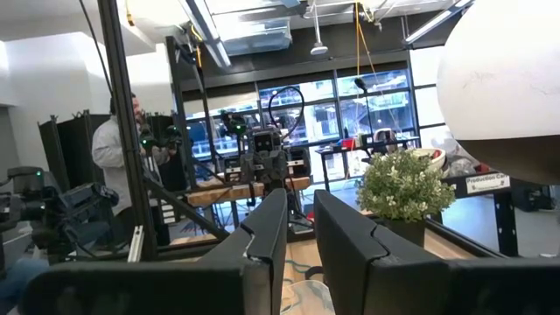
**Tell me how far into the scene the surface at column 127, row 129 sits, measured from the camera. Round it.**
73 cm

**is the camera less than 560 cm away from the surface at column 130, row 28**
yep

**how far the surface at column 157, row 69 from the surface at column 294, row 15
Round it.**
190 cm

